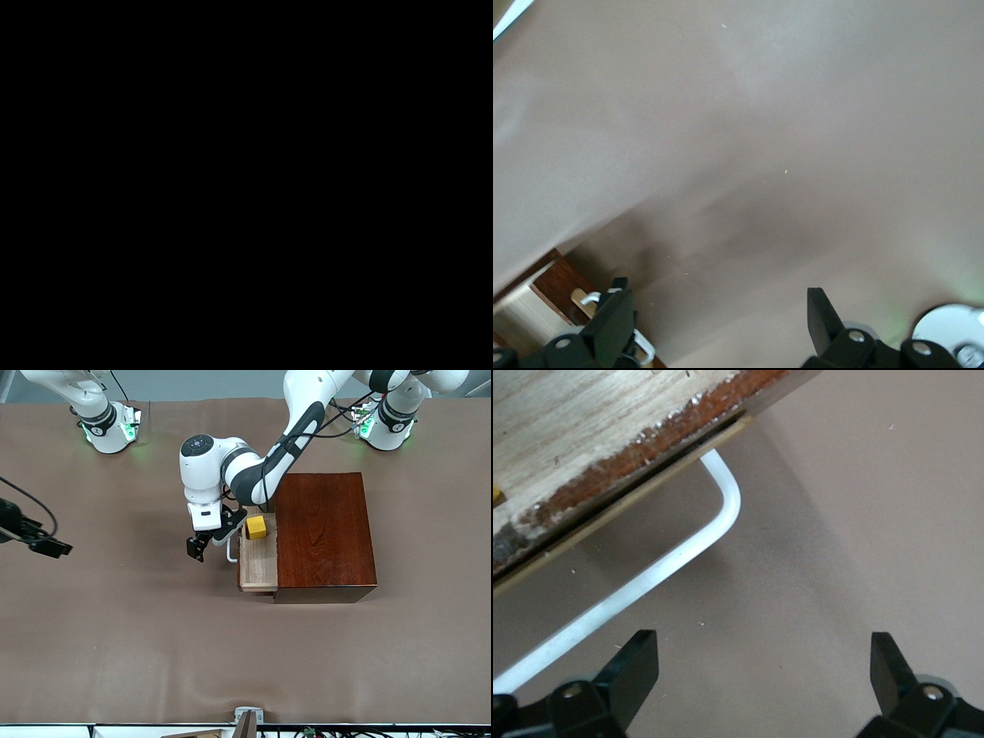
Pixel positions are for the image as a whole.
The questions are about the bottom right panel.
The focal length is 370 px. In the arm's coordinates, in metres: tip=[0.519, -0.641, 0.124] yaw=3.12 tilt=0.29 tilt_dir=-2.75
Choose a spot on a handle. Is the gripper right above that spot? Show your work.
Handle: at (669, 563)
Going straight down, the gripper lands at: (728, 598)
Error right in the picture ~ -0.039 m
Error up in the picture ~ 0.043 m
Picture right, in the arm's axes = (cos(yaw), sin(yaw)) = (cos(3.12), sin(3.12)) = (-1.000, 0.022)
Picture up, in the arm's axes = (-sin(yaw), cos(yaw)) = (-0.022, -1.000)
Move = error right * picture right + error up * picture up = -0.039 * (-1.000, 0.022) + 0.043 * (-0.022, -1.000) = (0.038, -0.044) m
Goal = tip + move = (0.519, -0.641) + (0.038, -0.044) = (0.557, -0.685) m
Length of the move = sqrt(0.038**2 + (-0.044)**2) = 0.058 m
Lined up (within 0.02 m)? 0.058 >= 0.02, so no
